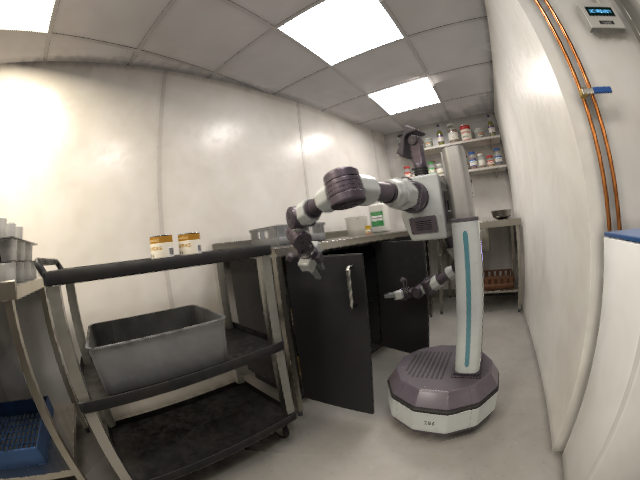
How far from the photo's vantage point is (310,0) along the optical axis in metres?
1.043

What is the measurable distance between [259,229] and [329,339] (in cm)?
80.7

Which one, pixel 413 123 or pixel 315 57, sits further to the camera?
pixel 413 123

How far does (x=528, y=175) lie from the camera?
1394 millimetres

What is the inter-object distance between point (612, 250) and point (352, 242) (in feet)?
4.170

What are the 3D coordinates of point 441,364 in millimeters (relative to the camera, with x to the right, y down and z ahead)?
(568, 582, 1098)

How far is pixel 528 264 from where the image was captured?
1766 millimetres

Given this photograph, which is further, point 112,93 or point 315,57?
point 315,57

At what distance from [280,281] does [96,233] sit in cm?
104.9

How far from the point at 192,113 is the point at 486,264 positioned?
3236 mm

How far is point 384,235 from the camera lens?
1811 mm

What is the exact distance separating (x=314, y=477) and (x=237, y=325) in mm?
809

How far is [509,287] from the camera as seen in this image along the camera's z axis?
84.41 inches

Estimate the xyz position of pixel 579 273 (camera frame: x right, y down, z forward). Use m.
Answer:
(0.878, 0.113, 0.621)

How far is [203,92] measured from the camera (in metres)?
1.611

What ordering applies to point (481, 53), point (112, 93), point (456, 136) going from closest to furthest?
1. point (112, 93)
2. point (481, 53)
3. point (456, 136)

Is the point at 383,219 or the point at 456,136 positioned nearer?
the point at 383,219

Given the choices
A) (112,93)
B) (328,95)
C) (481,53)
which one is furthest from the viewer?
(328,95)

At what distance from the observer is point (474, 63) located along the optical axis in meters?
1.612

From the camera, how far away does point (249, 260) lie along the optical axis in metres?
1.505

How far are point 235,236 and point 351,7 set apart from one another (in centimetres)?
159.9

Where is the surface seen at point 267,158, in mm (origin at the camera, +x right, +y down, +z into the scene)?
(-402, -624, 2001)

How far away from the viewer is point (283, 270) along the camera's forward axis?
4.245 feet
